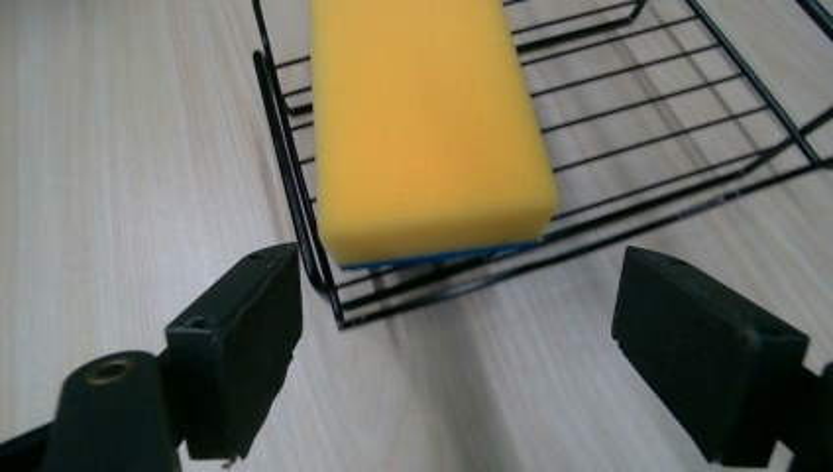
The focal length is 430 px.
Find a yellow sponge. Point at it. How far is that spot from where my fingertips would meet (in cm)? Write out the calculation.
Where the fingertips would meet: pixel (449, 260), depth ≈ 11.2 cm
Yellow sponge: pixel (439, 183), depth ≈ 12.4 cm
Forward = object depth - fingertip depth = 12.4 - 11.2 = 1.2 cm
Right of the fingertips ≈ -0.2 cm
Down from the fingertips ≈ -2.2 cm
Straight-line distance = sqrt(forward^2 + right^2 + down^2) = sqrt(1.2^2 + (-0.2)^2 + (-2.2)^2) = 2.5 cm
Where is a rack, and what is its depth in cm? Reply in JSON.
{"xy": [651, 50], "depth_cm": 23.2}
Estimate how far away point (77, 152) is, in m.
0.21
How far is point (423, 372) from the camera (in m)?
0.17
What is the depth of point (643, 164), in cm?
20.5
